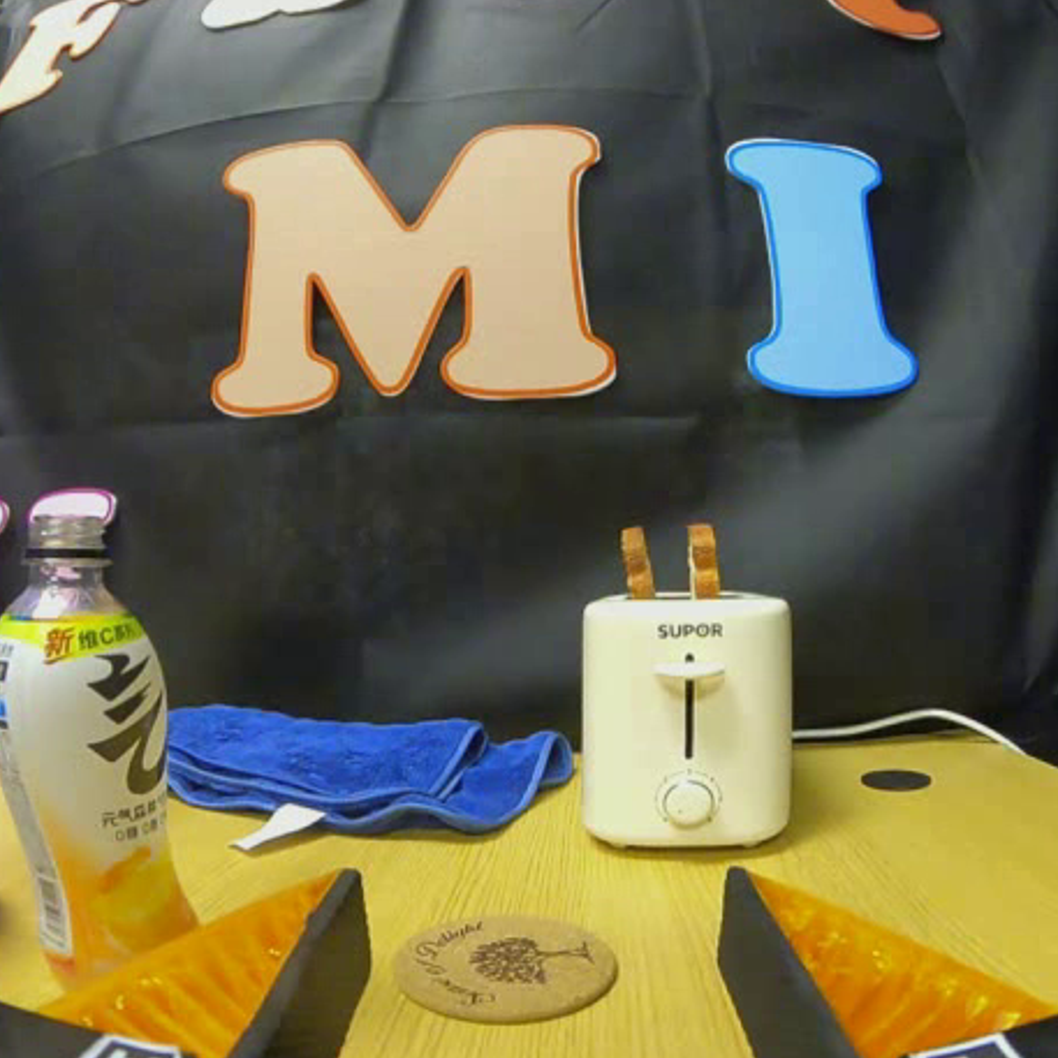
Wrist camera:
To shift the view from the white toaster toward the bottle at (x=68, y=658), should the camera pan right or left?
[A] right [B] left
[B]
If someone pokes the left side of the white toaster from the camera's perspective, does it slide closer or farther with respect to the bottle at (x=68, y=658)?
[A] closer [B] farther
[B]
If the photo were rotated 180 degrees, which side would the blue towel at (x=253, y=762) end up on, left or right?
[A] left [B] right
[B]
Imagine walking toward the camera from a point far beyond both objects along its line of sight. Which would you reach first, the bottle at (x=68, y=658) or the white toaster?
[A] the bottle [B] the white toaster
[B]
